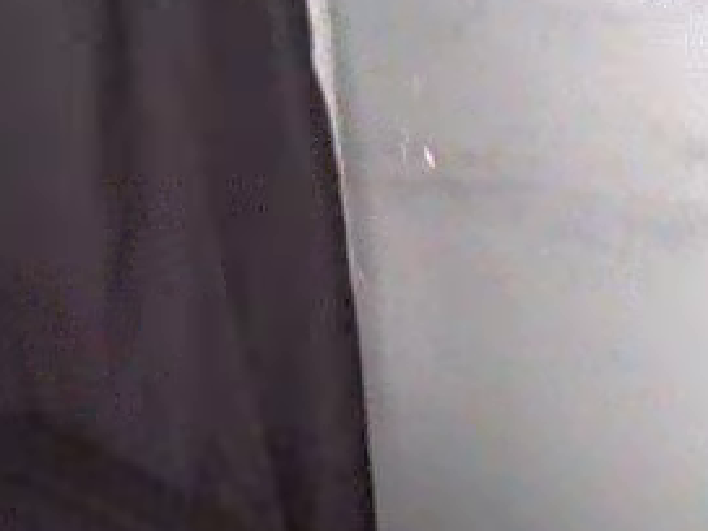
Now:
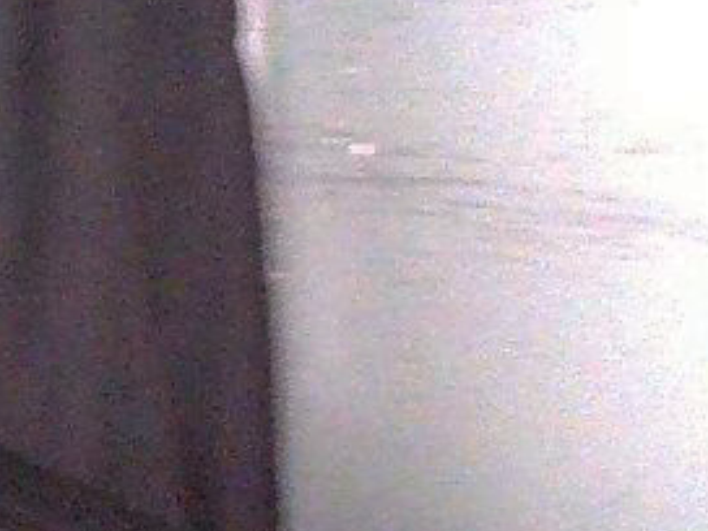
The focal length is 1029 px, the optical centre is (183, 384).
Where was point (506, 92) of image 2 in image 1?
[568, 101]
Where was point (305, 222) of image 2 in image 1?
[382, 224]
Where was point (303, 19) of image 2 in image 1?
[371, 30]
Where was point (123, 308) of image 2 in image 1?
[211, 312]
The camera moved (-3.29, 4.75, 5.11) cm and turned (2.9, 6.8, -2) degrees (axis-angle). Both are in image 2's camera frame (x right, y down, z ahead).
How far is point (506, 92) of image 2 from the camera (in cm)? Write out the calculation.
In image 1: (568, 101)
Lens distortion: small
With the camera's turn undone = (568, 101) rotated by (-2.9, -6.8, 2) degrees = (439, 176)
Disparity in y = 176 - 92 = 84 px
Pixels from centre = 176 - 384 = -208 px
Depth = (focal length * move down - pixels from centre * move ahead) / disparity = (1029 * 4.75 - (-208) * 5.11) / 84 = (4887.75 - (-1062.88)) / 84 = 5950.63 / 84 = 70.8 cm
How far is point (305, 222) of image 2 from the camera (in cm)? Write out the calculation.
In image 1: (382, 224)
Lens distortion: small
With the camera's turn undone = (382, 224) rotated by (-2.9, -6.8, 2) degrees = (261, 284)
Disparity in y = 284 - 222 = 62 px
Pixels from centre = 284 - 384 = -100 px
Depth = (focal length * move down - pixels from centre * move ahead) / disparity = (1029 * 4.75 - (-100) * 5.11) / 62 = (4887.75 - (-511)) / 62 = 5398.75 / 62 = 87.1 cm
